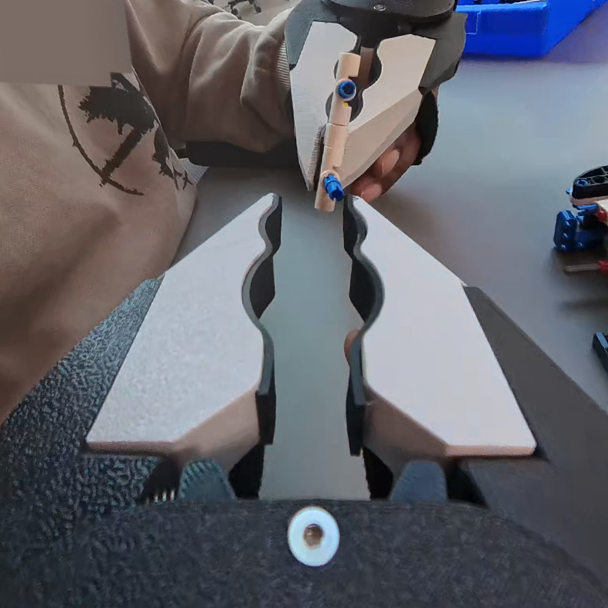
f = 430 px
The front-to-back separation from the spot at (336, 586) back to the spot at (67, 256) is 19.3cm.
Between the spot at (384, 276) and the spot at (550, 95), the one that comes first in depth is the spot at (384, 276).
The spot at (369, 261) sits 10.1cm from the camera.
The camera is separated from the spot at (319, 43) by 18.8cm.
The spot at (444, 330) lies at roughly 8.4cm from the camera.
